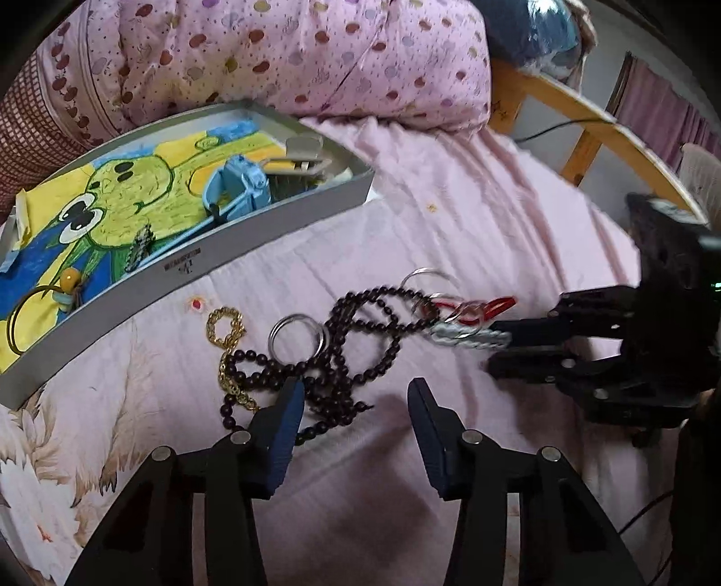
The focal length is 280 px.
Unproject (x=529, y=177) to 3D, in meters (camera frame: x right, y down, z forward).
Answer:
(0.264, -0.208, 0.324)

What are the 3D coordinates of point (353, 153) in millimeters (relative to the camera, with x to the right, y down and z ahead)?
(-2, -142, 217)

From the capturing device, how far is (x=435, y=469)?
0.07 meters

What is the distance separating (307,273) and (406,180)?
171 mm

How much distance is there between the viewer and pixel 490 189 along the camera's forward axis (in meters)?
0.28

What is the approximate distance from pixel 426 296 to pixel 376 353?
57 millimetres

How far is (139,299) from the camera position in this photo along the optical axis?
0.400ft

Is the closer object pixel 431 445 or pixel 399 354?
pixel 431 445

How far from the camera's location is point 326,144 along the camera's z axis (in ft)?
0.77

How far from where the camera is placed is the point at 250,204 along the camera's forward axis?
16.2 centimetres

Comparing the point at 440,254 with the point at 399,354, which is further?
the point at 440,254

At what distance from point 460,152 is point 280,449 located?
0.42 meters

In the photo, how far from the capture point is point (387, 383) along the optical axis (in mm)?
136

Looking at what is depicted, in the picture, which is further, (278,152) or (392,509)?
(278,152)

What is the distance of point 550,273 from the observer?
0.21m

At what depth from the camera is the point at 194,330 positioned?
0.432 feet

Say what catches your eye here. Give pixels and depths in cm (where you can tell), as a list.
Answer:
- plain silver bangle (298, 336)
- dark round-bead necklace (360, 324)
- blue plastic clip (237, 185): 16.2 cm
- gold chain bracelet (225, 334)

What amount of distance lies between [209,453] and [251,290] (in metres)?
0.11
